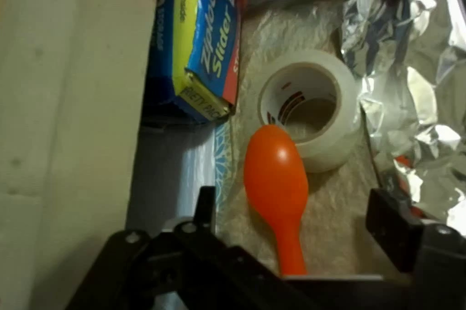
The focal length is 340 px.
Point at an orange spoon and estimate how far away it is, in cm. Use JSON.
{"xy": [275, 177], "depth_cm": 16.3}
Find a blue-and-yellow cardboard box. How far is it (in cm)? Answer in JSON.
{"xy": [192, 72], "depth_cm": 18.0}
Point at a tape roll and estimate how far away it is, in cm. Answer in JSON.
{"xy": [305, 103], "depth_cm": 21.7}
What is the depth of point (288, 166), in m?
0.16
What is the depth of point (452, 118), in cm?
15.9
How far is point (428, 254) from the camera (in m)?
0.10
